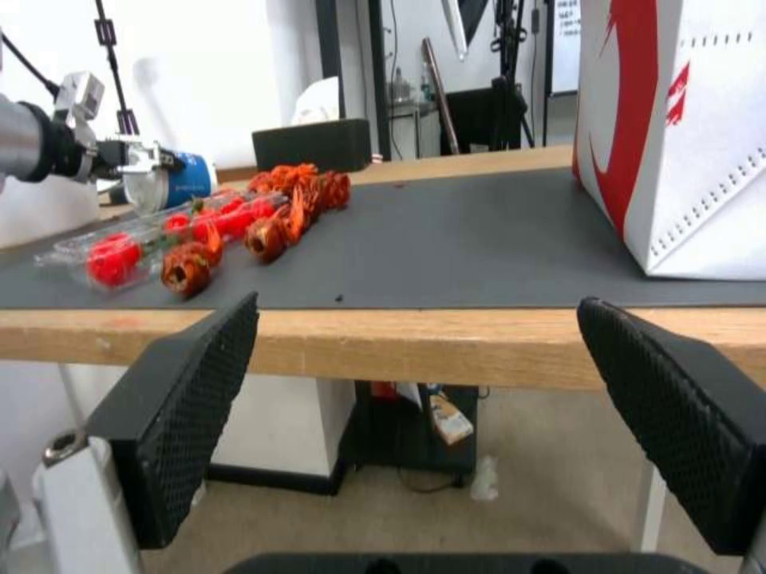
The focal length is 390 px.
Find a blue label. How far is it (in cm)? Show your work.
Location: (187, 184)
Edge pixels: (168, 179), (210, 182)
Size in pixels = sqrt((210 - 168)^2 + (182 - 179)^2) = 42 px
Real size ≈ 6.8 cm
Distance from the camera = focal length * real size / size in pixels = 390 * 6.8 / 42 = 63.1 cm
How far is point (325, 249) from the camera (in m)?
0.368
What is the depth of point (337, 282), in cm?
29.9
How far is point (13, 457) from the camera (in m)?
1.171
